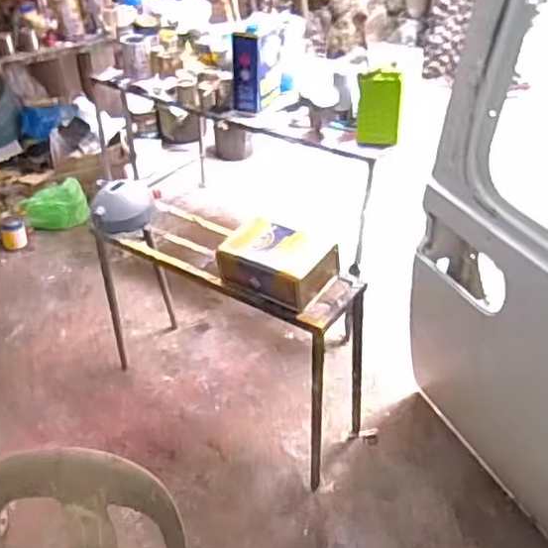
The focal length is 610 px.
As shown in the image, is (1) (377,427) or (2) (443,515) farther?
(1) (377,427)

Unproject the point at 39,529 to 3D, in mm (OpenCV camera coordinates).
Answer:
(-679, 738, 1620)

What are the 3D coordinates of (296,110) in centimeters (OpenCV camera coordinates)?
(5.6, -48.7, 202.7)

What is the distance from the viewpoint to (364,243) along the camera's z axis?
1902 mm

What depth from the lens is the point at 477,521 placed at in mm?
1628

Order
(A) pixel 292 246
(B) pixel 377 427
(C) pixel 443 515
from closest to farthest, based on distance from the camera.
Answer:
(A) pixel 292 246, (C) pixel 443 515, (B) pixel 377 427

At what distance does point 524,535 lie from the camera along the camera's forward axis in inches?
62.80

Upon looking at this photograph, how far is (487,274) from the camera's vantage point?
1445 millimetres

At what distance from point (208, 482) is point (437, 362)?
0.79 m

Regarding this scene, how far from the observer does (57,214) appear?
8.770 feet

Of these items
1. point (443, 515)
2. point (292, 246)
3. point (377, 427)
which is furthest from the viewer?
point (377, 427)

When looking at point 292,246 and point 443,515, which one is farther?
point 443,515

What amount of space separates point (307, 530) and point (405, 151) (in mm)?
1075

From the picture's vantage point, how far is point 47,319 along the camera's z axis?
222.9 centimetres

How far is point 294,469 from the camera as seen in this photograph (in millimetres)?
1740

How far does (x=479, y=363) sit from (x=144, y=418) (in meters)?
1.03

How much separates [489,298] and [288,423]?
0.72 m

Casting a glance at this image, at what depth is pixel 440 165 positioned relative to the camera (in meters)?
1.49

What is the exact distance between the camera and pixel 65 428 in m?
1.82

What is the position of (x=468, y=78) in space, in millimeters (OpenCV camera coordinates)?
(369, -367, 1331)

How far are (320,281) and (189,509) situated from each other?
2.464 feet

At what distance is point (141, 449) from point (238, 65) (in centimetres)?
120.6
